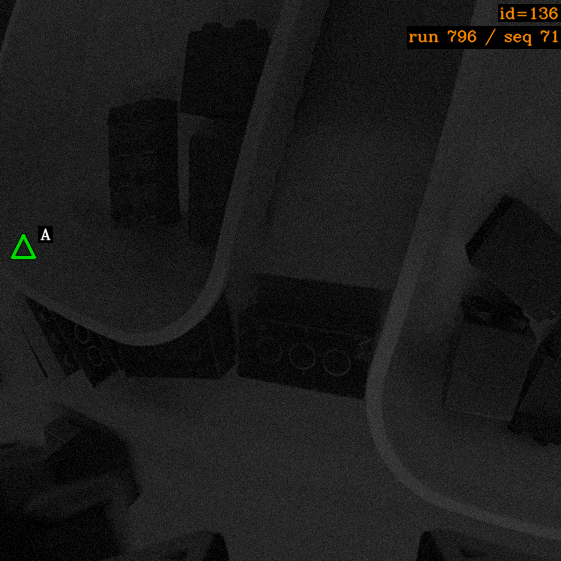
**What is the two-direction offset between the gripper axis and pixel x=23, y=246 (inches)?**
left by 6.6 inches / up by 1.4 inches

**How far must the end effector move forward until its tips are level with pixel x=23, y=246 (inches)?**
around 5.5 inches

